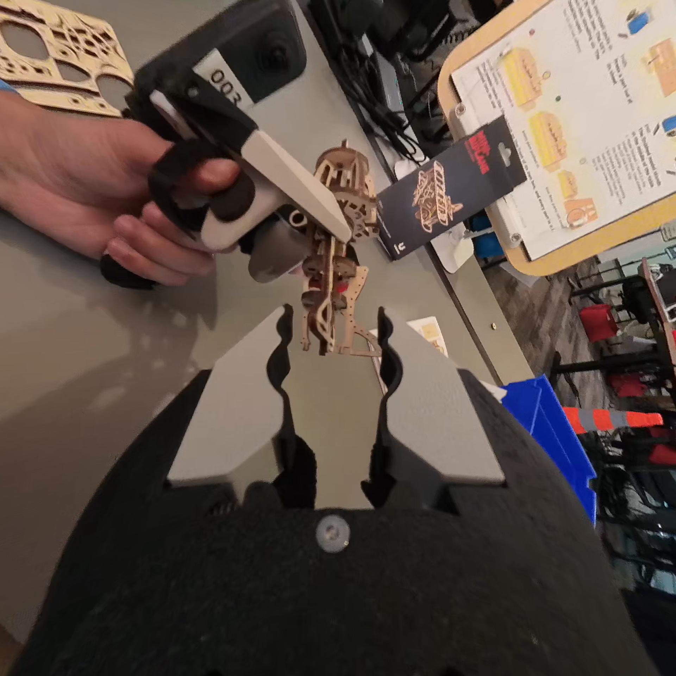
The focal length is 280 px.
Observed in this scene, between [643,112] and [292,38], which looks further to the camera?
[643,112]

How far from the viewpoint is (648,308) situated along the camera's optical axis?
11.019ft

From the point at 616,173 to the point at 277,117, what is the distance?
0.453m

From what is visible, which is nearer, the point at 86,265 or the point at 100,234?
the point at 100,234

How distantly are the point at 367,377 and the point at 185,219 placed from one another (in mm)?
257

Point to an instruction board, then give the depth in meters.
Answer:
(567, 128), 0.378 meters

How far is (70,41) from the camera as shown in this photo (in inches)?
9.05

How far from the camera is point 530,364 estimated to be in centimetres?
232.2

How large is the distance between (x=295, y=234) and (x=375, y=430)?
0.243m

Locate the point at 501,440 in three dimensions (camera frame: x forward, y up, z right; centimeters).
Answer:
(7.0, -2.5, 4.0)

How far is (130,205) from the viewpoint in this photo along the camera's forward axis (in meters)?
0.179

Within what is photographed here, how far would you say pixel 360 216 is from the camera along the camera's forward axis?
0.154m

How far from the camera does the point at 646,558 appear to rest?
2.307 metres

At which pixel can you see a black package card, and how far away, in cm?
(439, 190), 38.9 cm

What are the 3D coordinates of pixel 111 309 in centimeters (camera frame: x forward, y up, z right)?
(20.8, 2.1, -16.7)

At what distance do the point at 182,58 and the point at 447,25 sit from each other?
5.439 feet

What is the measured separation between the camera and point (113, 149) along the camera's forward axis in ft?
0.485

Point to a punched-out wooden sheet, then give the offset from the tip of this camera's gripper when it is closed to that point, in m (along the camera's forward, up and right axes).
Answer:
(55, 55), offset (0.068, 0.205, -0.219)

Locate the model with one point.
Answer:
(329,292)

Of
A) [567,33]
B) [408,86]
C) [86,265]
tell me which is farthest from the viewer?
[408,86]

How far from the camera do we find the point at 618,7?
33.7cm

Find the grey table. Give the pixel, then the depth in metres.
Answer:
(73,365), 0.189 metres
